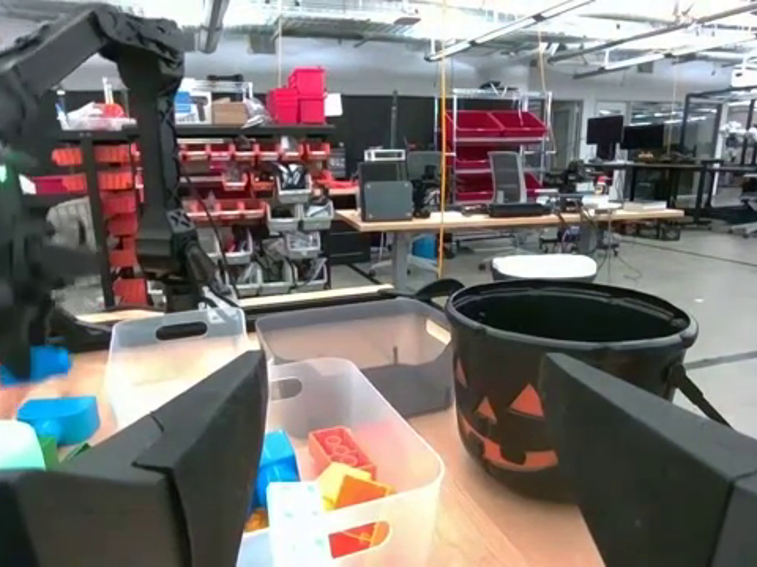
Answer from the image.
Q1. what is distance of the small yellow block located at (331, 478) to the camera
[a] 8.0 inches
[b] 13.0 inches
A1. b

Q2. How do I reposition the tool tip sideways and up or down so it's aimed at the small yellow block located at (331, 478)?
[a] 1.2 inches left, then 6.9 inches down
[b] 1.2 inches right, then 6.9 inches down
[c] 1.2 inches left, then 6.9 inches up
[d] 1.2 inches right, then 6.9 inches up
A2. a

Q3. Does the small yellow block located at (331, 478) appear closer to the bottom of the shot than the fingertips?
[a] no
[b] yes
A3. b

